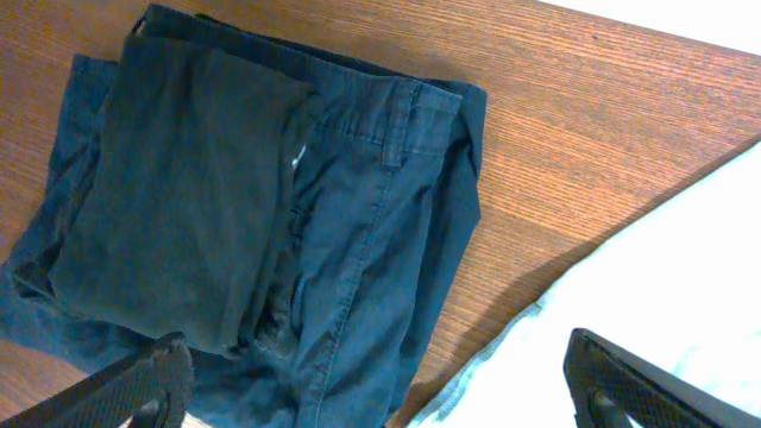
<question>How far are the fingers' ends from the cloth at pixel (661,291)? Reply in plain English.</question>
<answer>The fingertips are 22.5 centimeters from the cloth at pixel (661,291).</answer>
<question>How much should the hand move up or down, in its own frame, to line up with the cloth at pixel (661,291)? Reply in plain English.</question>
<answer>In the tool frame, the vertical correction needed to align with the cloth at pixel (661,291) is 7.5 centimeters down.</answer>
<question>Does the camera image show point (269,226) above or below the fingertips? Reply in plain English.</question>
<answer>Point (269,226) appears above the fingertips in the camera image.</answer>
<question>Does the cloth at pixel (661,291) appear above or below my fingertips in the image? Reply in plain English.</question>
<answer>The cloth at pixel (661,291) appears above the fingertips in the image.</answer>
